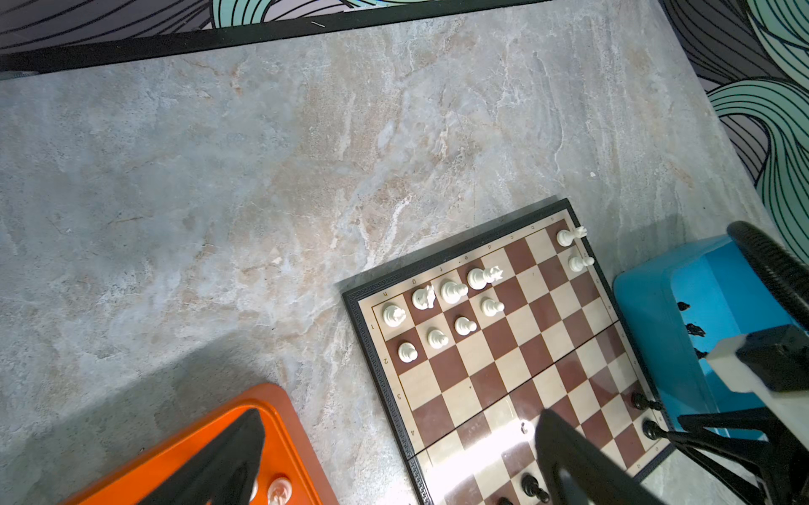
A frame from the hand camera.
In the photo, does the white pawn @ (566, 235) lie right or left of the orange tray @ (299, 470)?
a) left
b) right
b
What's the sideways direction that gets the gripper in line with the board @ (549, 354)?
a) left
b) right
b
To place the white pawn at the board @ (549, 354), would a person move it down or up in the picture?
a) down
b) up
a
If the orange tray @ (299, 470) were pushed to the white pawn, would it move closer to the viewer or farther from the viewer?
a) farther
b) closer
a
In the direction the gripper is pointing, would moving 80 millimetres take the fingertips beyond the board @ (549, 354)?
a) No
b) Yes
a
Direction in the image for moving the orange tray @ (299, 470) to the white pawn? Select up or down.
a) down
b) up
b
